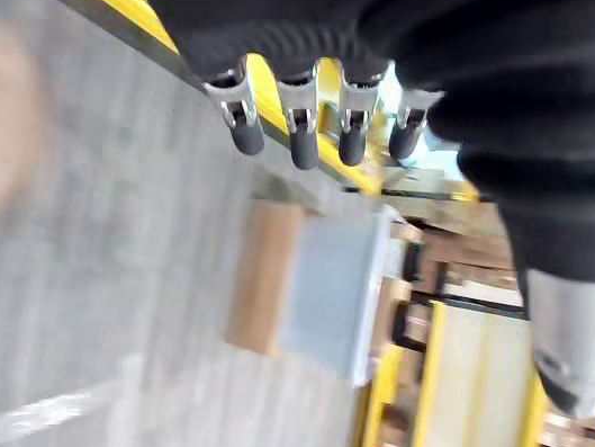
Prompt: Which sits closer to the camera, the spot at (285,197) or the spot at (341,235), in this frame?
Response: the spot at (341,235)

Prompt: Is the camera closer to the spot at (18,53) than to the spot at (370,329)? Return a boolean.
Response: true

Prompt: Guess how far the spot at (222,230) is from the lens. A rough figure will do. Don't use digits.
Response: one hundred three centimetres

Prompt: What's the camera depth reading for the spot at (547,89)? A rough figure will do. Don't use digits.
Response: five centimetres

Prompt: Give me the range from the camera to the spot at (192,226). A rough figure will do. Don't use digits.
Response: ninety-four centimetres

